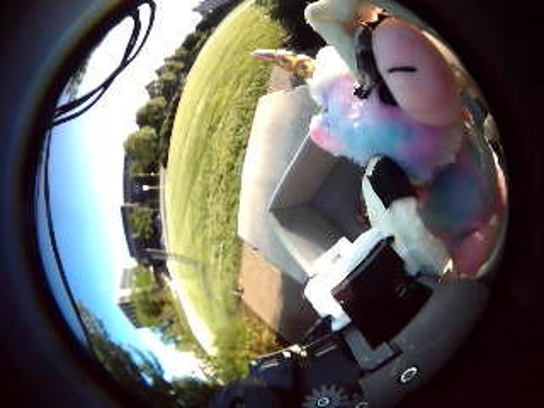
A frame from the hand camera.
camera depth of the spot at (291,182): 18.3 centimeters
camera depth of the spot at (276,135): 38.1 centimeters
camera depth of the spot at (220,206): 177.1 centimeters
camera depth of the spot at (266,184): 42.0 centimeters
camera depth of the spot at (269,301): 124.9 centimeters
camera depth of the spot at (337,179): 25.7 centimeters
